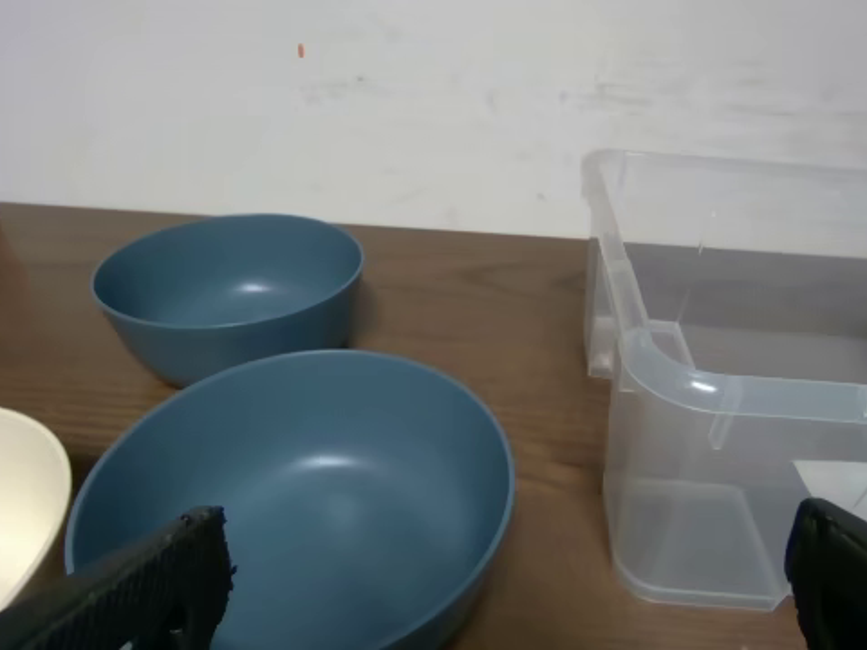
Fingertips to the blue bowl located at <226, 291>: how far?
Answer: about 42.9 cm
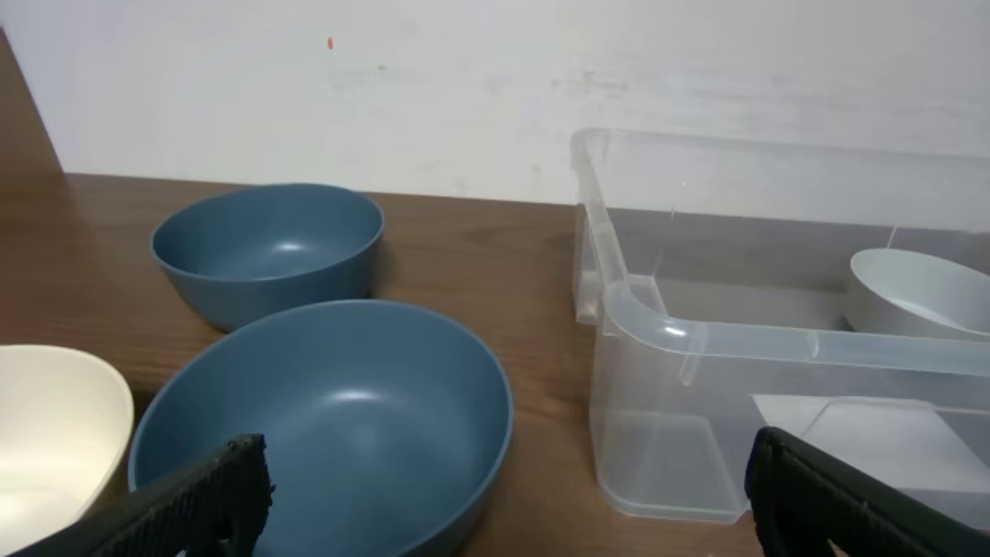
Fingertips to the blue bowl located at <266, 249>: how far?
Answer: about 42.9 cm
